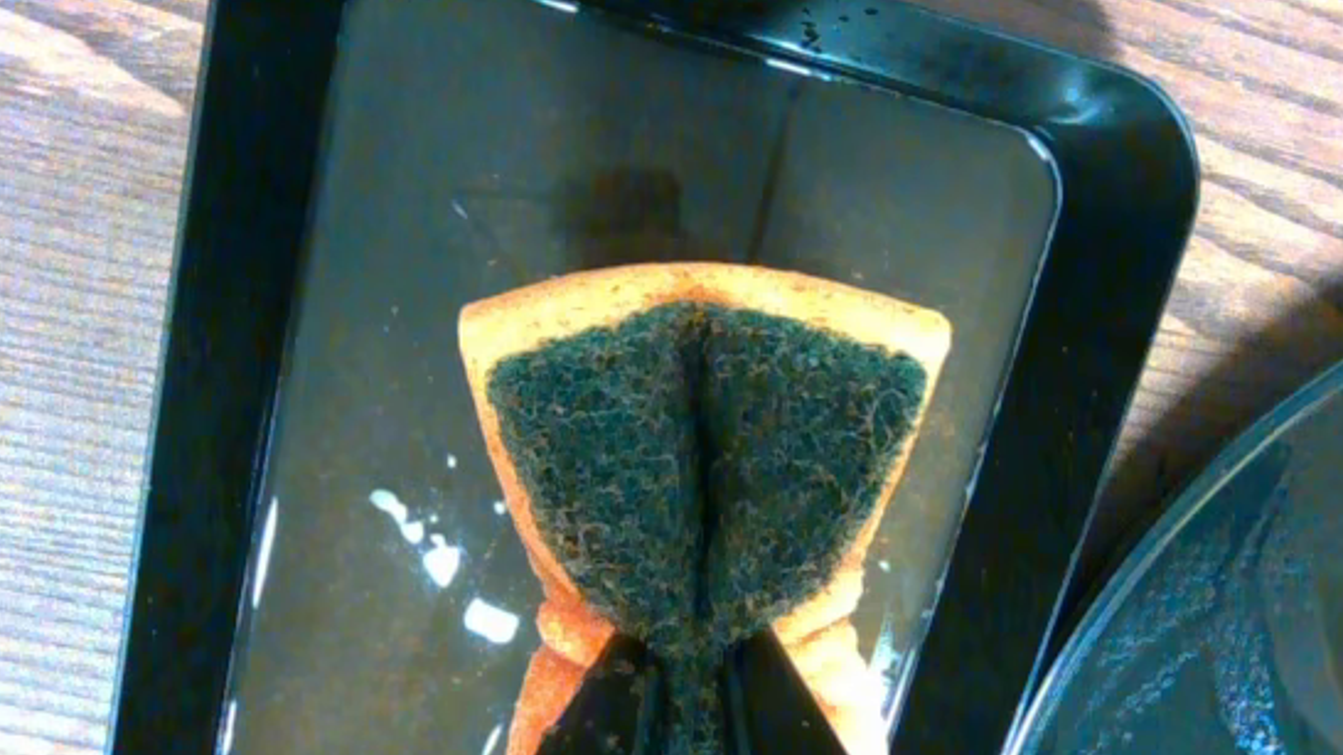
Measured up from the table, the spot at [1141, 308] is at 3.6 cm.
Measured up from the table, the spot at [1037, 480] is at 2.1 cm.
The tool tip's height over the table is 10.4 cm.
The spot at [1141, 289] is 3.4 cm above the table.
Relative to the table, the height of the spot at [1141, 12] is 0.0 cm.
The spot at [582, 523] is 10.9 cm above the table.
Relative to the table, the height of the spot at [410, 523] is 0.0 cm.
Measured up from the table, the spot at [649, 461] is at 10.7 cm.
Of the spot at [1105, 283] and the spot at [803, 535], the spot at [803, 535] is higher.
